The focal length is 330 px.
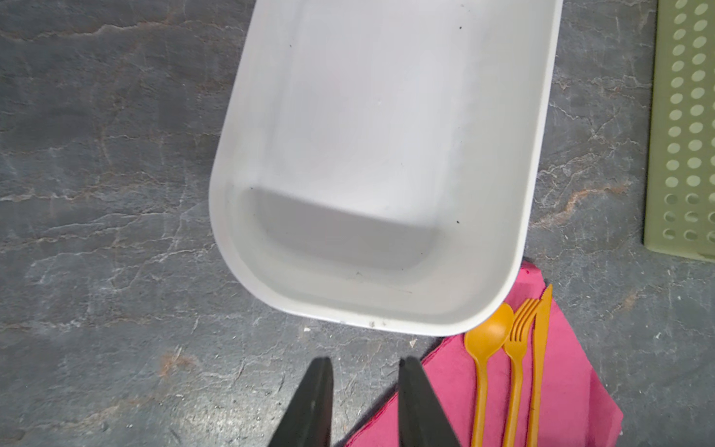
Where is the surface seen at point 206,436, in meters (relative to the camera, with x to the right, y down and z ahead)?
(-0.086, 0.112, 0.198)

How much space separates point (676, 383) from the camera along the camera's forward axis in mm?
338

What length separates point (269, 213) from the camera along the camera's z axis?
0.199m

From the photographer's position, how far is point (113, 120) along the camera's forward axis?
0.569 feet

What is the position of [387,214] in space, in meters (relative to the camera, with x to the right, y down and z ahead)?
(0.021, -0.007, 0.224)

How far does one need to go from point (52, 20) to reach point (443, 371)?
0.306 meters

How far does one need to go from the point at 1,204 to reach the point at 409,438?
211 millimetres

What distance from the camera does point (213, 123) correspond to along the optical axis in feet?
0.618

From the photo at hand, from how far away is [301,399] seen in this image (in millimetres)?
80

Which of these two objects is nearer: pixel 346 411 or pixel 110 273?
pixel 110 273

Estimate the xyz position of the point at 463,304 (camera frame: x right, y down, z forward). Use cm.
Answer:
(6.0, 4.1, 18.5)

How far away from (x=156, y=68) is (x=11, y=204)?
9.4 centimetres

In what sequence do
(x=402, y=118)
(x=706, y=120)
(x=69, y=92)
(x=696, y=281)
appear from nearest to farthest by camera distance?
(x=69, y=92)
(x=402, y=118)
(x=706, y=120)
(x=696, y=281)

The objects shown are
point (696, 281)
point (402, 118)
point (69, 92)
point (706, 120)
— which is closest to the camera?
point (69, 92)

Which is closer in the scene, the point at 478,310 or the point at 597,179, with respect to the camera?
the point at 478,310

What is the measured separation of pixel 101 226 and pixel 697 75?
466 millimetres

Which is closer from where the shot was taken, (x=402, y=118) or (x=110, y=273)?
(x=110, y=273)

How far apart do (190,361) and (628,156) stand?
396 millimetres

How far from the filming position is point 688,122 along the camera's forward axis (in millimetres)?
279

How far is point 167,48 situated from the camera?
0.586ft

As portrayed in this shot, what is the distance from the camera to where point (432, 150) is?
23.2 cm

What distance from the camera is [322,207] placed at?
0.689 ft

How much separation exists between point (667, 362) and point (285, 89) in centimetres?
43.2
